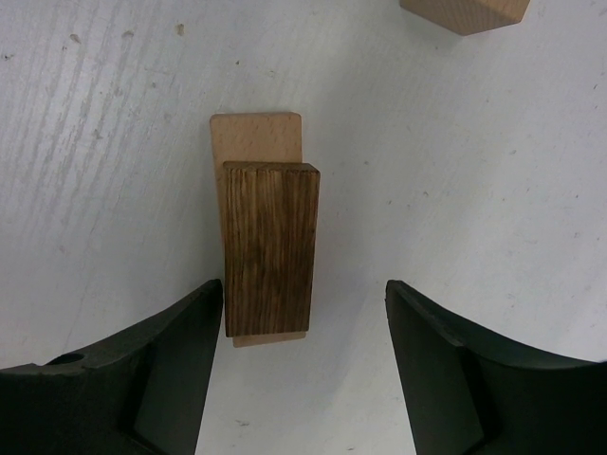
width across the dark brown block at (270, 201) (inches):
1
